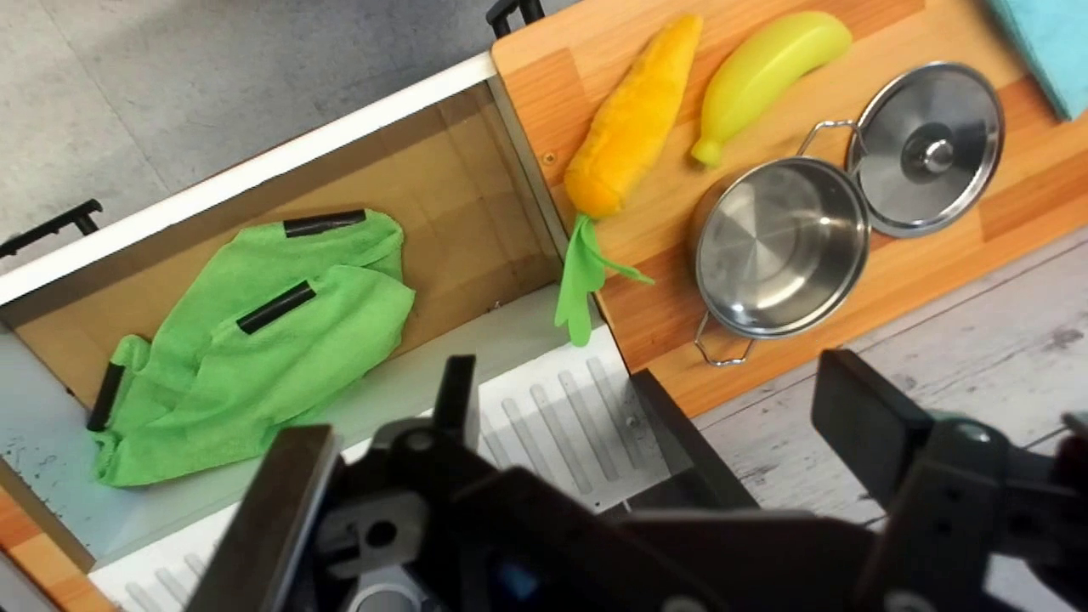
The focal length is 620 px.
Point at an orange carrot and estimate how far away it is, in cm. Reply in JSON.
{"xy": [633, 120], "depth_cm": 29.9}
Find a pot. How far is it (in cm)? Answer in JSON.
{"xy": [782, 247], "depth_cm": 35.3}
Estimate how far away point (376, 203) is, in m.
0.40
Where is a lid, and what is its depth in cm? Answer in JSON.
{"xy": [931, 153], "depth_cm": 35.6}
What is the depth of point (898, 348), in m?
0.37
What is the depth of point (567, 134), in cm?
31.9
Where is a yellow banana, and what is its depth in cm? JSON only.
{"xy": [765, 81], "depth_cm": 30.9}
